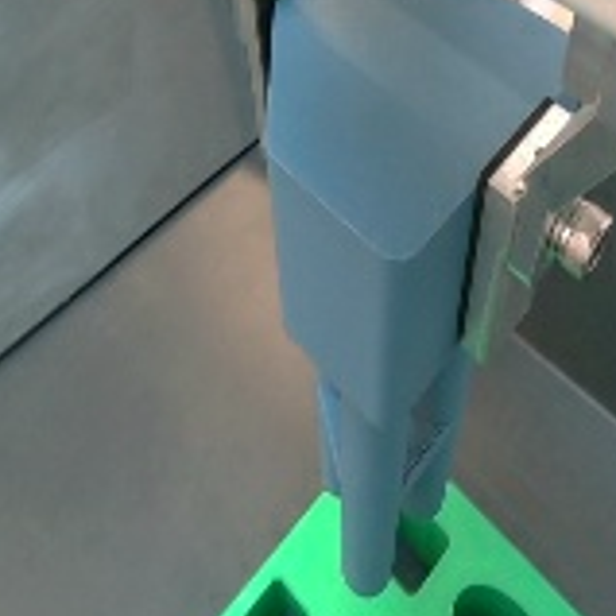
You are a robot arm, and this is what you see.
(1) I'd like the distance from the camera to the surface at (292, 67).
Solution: Its depth is about 0.136 m.
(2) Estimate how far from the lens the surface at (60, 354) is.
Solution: Depth: 0.491 m.
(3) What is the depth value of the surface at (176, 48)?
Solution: About 0.541 m.
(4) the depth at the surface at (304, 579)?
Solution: Somewhere near 0.329 m.
